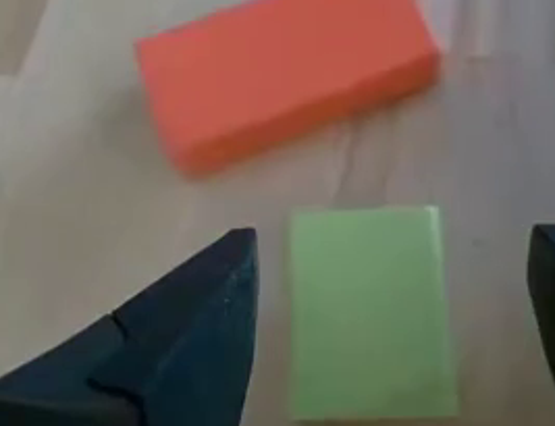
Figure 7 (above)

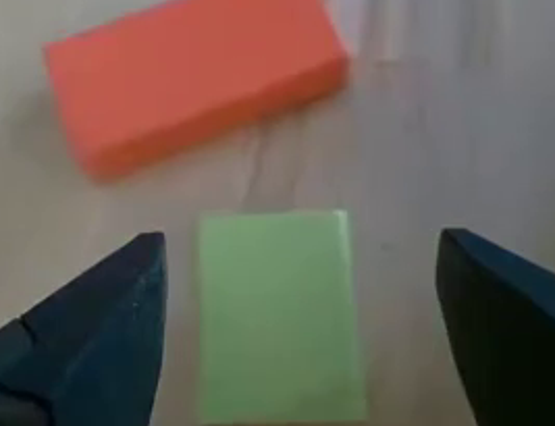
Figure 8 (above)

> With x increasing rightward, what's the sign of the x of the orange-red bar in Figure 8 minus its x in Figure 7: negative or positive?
negative
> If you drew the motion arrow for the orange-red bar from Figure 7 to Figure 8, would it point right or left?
left
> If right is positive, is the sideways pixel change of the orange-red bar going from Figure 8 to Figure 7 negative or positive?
positive
